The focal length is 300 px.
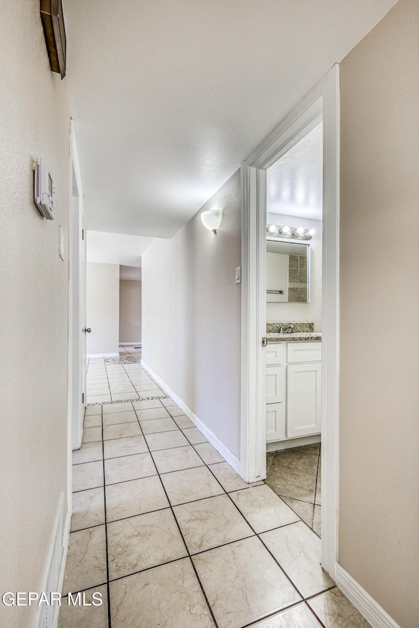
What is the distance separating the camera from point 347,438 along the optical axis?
1162 mm

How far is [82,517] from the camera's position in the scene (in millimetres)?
1604

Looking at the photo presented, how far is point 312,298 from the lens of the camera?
3.22 m

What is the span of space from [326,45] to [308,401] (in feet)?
7.30

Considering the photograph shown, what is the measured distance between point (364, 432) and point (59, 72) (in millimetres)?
1650

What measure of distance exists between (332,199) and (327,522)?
4.40 feet

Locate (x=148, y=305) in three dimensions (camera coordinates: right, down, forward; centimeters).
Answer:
(-115, -17, 559)

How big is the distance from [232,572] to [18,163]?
1.63m

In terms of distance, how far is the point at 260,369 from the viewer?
1968 millimetres

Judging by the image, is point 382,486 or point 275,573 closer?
point 382,486

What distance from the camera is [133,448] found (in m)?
2.42

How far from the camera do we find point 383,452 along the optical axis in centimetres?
102

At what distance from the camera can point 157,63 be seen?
3.99 ft

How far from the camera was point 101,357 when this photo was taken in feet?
23.9

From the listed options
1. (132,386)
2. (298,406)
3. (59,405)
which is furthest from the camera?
(132,386)

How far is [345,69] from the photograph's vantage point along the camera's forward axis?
1.17m

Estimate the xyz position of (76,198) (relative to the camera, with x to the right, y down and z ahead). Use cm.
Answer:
(-97, -84, 216)

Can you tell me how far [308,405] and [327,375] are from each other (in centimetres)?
133

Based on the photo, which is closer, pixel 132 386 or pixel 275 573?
pixel 275 573

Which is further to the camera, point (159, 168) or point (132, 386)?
point (132, 386)

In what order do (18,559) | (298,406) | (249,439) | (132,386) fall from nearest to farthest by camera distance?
(18,559) → (249,439) → (298,406) → (132,386)

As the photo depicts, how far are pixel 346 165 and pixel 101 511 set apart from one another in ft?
6.86

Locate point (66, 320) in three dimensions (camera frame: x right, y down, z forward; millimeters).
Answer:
(-705, 31, 1468)
